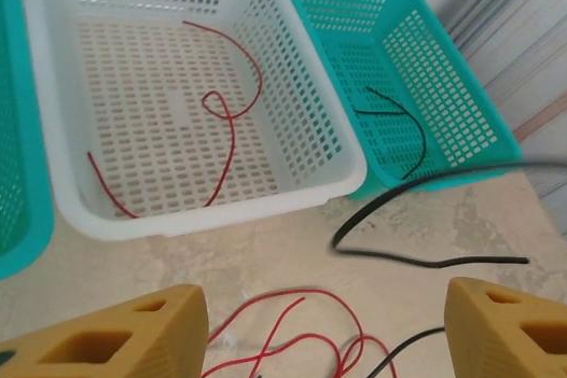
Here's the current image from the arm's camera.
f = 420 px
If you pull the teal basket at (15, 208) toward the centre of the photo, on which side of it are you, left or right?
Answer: right
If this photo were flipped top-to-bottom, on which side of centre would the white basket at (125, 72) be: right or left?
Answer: left
